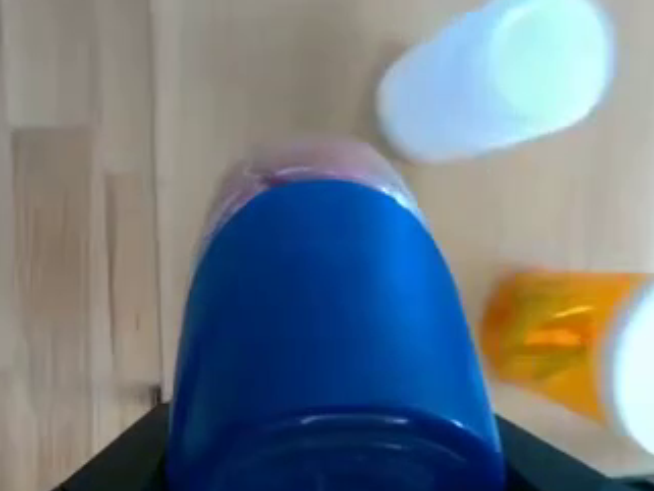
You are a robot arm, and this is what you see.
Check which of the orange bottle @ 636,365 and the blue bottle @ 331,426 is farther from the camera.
The orange bottle is more distant.
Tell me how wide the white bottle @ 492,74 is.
About 3.1 centimetres.
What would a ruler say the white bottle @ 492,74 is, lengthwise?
About 6.5 centimetres, I think.
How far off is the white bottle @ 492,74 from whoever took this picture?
Maybe 14.2 centimetres.
